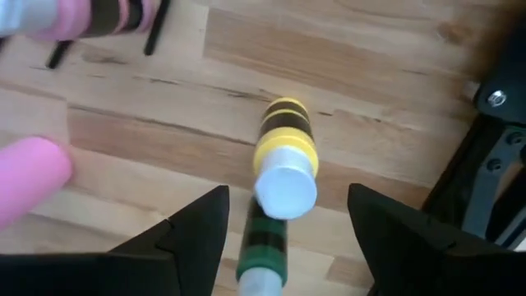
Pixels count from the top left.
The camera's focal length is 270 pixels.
1. For the fingers to point straight at the small round cap at (x=28, y=16), how much horizontal and vertical travel is needed? Measure in cm. Format: JSON Positive means right and up.
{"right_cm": -9.9, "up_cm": 6.7}
2. How far in the gripper's pointing direction does the small round cap at (x=28, y=16) lie beyond the fingertips? Measure in cm. Format: JSON
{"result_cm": 1.2}
